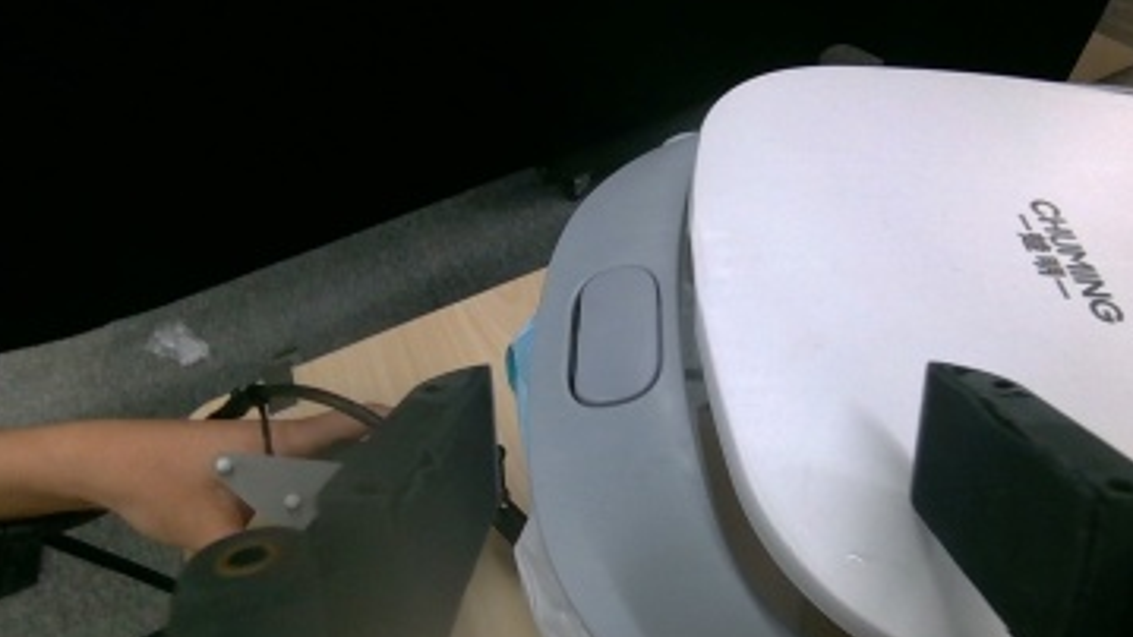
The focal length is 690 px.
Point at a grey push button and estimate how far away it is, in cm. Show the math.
Location: (616, 313)
Edges: (575, 335), (658, 335)
Apparent size = 658 - 575 = 83 px
True size ≈ 2.0 cm
Distance = focal length · true size / apparent size = 690 · 2.0 / 83 = 16.6 cm
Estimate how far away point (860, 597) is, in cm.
9.5
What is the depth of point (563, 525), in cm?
13.2
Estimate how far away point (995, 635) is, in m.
0.092
